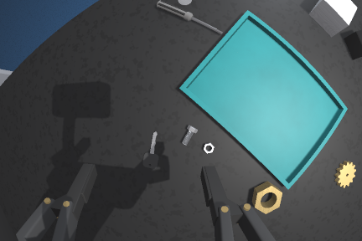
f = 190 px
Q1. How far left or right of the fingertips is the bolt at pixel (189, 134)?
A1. Best guess: 4.7cm to the right.

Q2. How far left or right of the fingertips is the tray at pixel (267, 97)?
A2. Best guess: 15.4cm to the right.

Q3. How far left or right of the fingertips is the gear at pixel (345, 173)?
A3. Best guess: 30.1cm to the right.

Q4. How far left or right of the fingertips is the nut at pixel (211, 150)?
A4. Best guess: 7.7cm to the right.

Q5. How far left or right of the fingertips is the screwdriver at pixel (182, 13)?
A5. Best guess: 3.9cm to the right.

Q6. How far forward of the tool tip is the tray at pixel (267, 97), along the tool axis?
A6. 11.5cm more.

